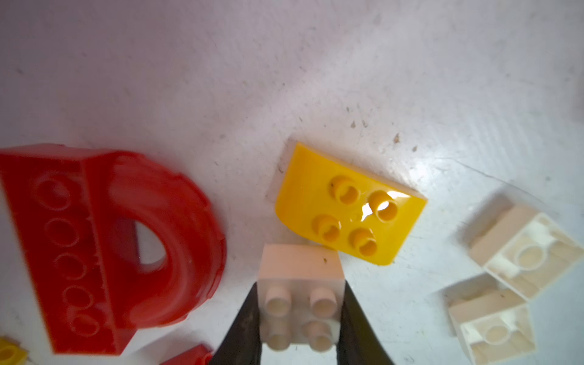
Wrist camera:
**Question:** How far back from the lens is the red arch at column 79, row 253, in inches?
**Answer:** Looks like 3.5 in.

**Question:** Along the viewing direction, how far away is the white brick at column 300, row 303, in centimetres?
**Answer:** It's about 7.8 cm away.

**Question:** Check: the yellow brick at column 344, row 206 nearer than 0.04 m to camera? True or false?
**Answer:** false

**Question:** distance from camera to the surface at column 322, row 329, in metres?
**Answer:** That's 0.077 m.

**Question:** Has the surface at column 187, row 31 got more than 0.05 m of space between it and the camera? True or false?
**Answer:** true

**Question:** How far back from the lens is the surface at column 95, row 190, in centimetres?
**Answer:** Roughly 8.0 cm.

